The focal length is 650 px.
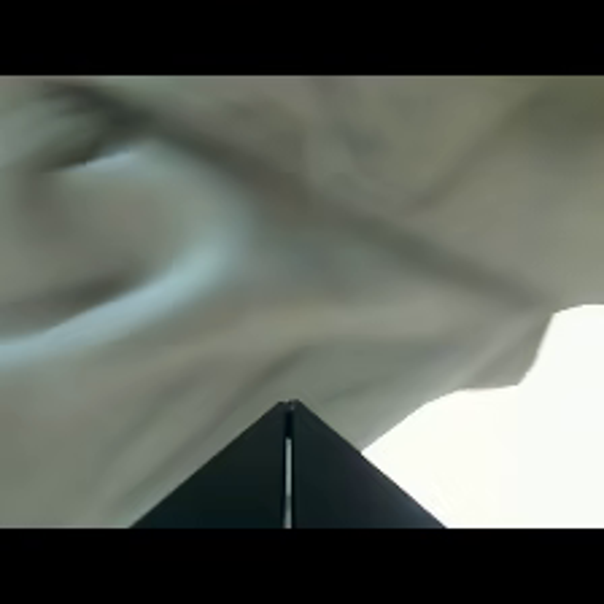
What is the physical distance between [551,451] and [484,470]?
27mm

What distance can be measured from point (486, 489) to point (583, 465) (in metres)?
0.039

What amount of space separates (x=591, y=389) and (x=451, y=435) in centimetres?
5.7

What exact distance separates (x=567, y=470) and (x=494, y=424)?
0.118 ft

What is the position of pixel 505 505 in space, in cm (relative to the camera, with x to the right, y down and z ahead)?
(9.0, 7.8, 26.1)

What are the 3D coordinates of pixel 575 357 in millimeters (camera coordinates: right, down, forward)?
(113, 17, 248)

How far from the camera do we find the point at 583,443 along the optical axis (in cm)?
25.6

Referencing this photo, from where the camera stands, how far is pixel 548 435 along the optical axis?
255 mm

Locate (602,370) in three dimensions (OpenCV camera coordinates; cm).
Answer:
(12.4, 2.3, 24.9)

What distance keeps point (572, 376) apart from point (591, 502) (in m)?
0.054

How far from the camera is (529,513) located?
262 mm

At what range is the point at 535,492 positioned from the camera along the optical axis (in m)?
0.260

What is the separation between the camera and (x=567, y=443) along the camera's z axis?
0.839ft

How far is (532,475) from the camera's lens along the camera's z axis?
0.259 m

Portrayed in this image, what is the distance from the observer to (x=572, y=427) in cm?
25.4

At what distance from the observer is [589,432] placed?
25.5cm

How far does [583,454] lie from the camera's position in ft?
0.842
